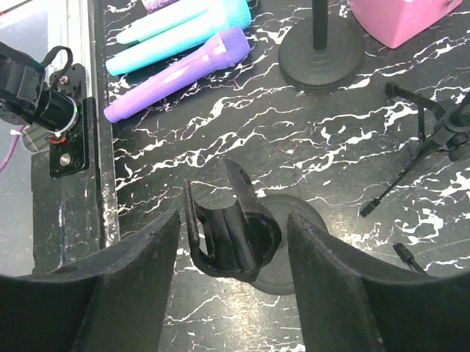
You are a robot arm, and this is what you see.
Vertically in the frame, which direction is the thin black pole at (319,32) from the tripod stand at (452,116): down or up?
Up.

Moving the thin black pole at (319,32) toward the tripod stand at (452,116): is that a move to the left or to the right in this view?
Right.

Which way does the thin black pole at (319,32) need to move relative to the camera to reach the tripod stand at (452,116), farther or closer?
Closer.

